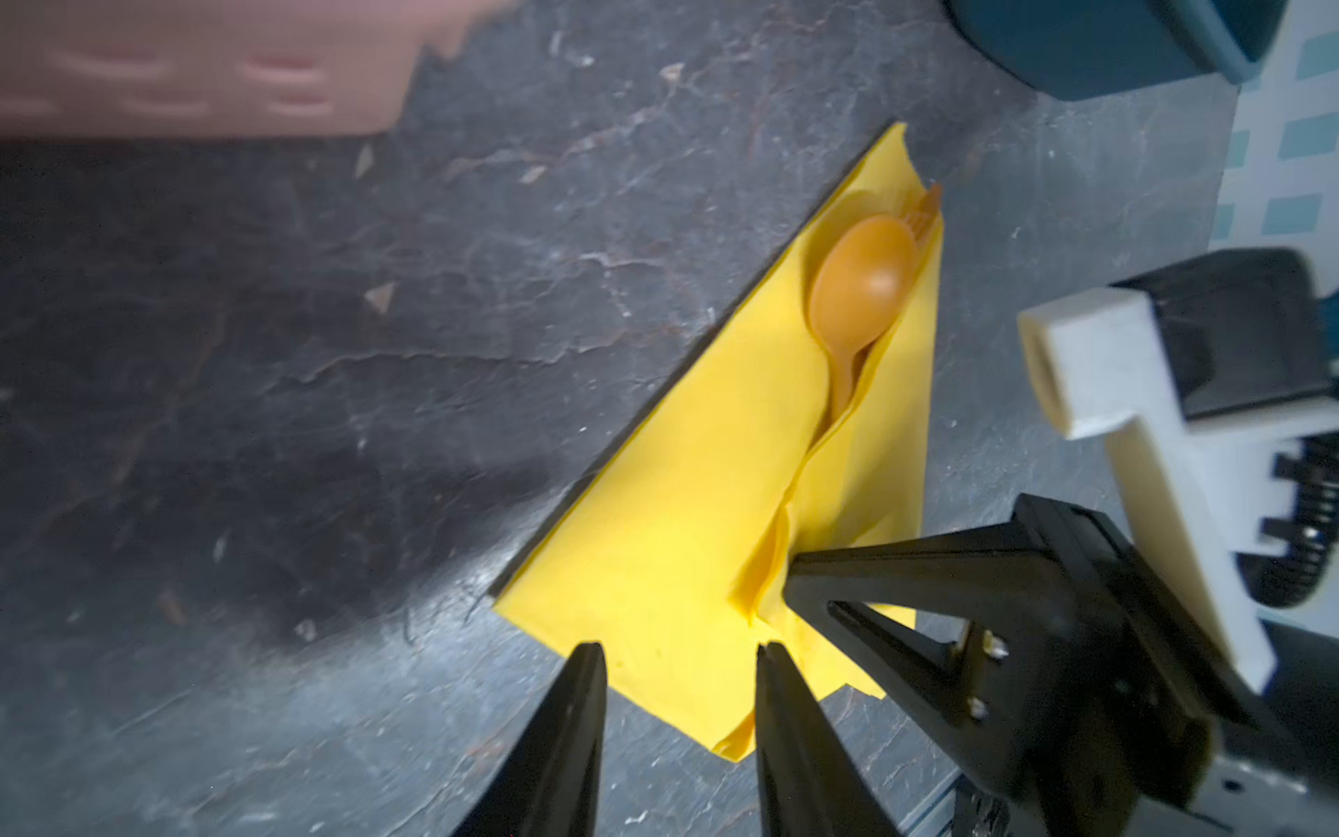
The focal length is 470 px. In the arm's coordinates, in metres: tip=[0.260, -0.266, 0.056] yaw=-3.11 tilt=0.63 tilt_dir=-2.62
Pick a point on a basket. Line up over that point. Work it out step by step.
Basket: pixel (190, 78)
Spot straight below the gripper: (584, 573)
Gap right in the picture ≈ -0.065 m
Gap up in the picture ≈ 0.102 m
Picture right, in the arm's axes = (cos(yaw), sin(yaw)) = (cos(-3.11), sin(-3.11)) = (-1.000, -0.032)
Picture up, in the arm's axes = (-sin(yaw), cos(yaw)) = (0.032, -1.000)
Move = gap right * picture right + gap up * picture up = -0.065 * (-1.000, -0.032) + 0.102 * (0.032, -1.000) = (0.068, -0.100) m
Goal = tip + move = (0.260, -0.266) + (0.068, -0.100) = (0.328, -0.366) m
Length of the move = sqrt(0.068^2 + (-0.100)^2) = 0.121 m
Lined up before moving (within 0.02 m)? 0.121 >= 0.02, so no
